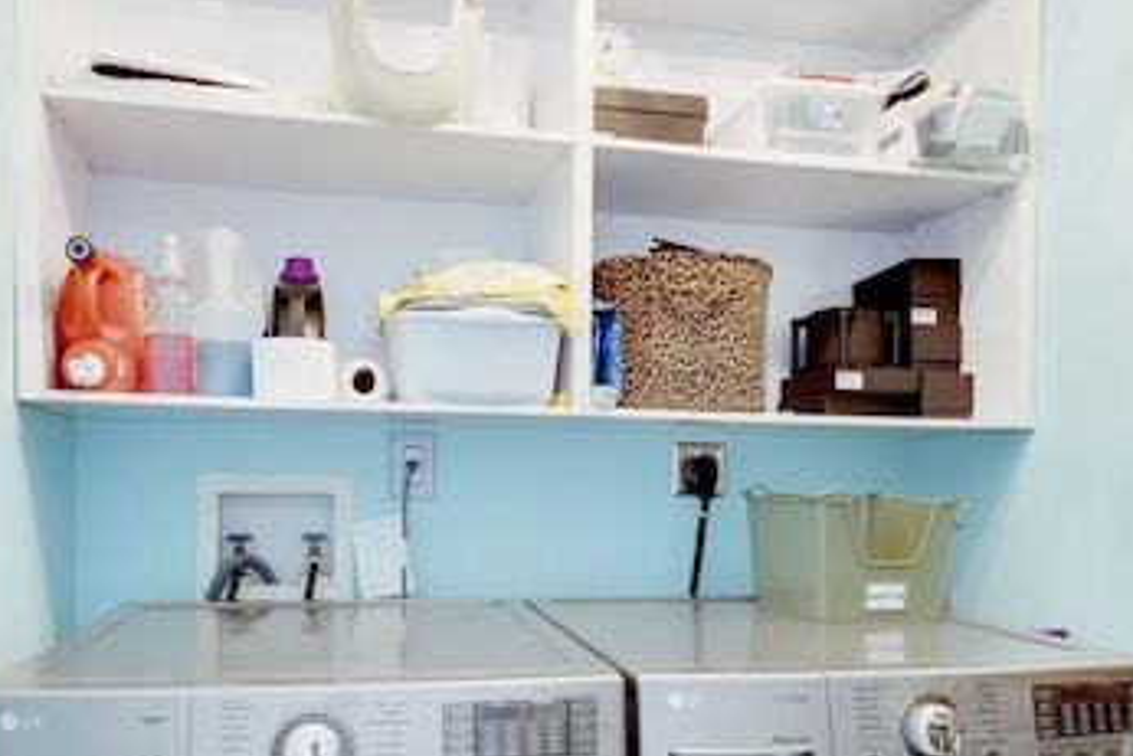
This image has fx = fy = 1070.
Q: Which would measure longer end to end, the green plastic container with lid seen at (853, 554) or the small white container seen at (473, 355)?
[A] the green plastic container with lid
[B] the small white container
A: [A]
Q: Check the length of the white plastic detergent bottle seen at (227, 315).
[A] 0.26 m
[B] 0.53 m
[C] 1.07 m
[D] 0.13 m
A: [A]
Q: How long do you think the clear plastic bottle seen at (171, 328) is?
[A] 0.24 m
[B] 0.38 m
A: [A]
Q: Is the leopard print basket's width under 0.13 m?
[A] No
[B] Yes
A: [A]
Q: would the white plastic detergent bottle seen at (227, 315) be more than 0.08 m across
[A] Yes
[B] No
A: [A]
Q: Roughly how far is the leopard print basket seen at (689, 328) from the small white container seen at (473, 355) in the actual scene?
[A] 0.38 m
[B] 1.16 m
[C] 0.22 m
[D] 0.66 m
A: [A]
